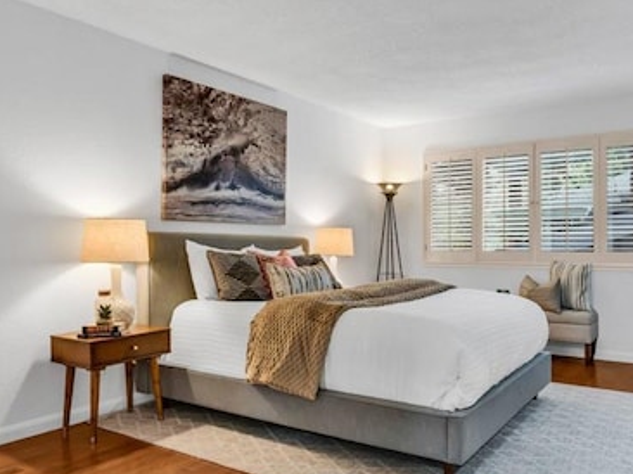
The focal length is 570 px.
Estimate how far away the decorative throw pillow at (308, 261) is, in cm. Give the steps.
Edge pixels: (293, 260), (324, 258)
True span ≈ 25.6 cm
Apparent span = √((324 − 293)² + (260 − 258)²) = 31 px
Distance from the camera = focal length × true span / apparent span = 570 × 25.6 / 31 = 470.7 cm
